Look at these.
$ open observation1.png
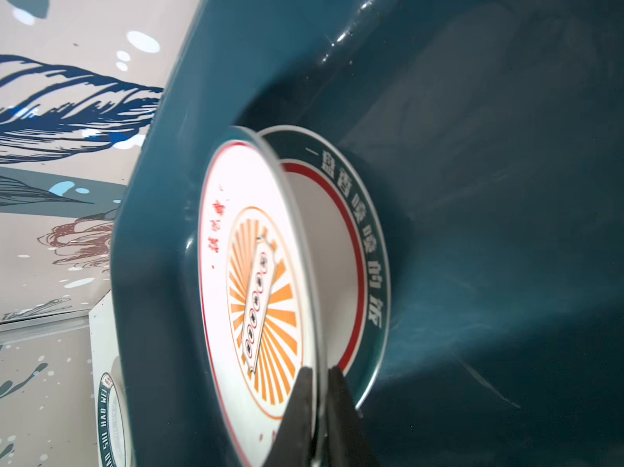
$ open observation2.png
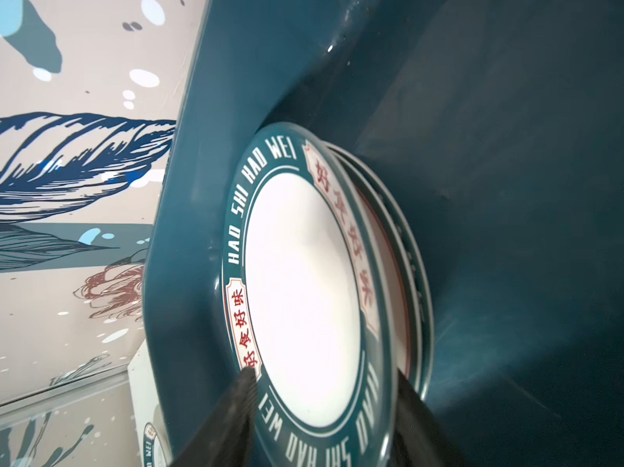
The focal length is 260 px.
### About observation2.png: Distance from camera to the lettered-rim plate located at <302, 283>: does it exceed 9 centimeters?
yes

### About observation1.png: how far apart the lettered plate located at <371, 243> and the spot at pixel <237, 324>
12.0 centimeters

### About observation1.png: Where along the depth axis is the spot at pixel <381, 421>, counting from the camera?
14.1 centimeters or so.

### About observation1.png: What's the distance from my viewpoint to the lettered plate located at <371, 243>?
The depth is 11.6 centimeters.

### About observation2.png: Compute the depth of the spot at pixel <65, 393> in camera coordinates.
Maybe 63.3 centimeters.

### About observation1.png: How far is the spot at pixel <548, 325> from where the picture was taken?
Close to 9.5 centimeters.

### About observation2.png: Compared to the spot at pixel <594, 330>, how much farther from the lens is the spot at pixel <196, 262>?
16.7 centimeters.

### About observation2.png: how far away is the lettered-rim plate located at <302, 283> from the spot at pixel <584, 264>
About 11.9 centimeters, straight-line.

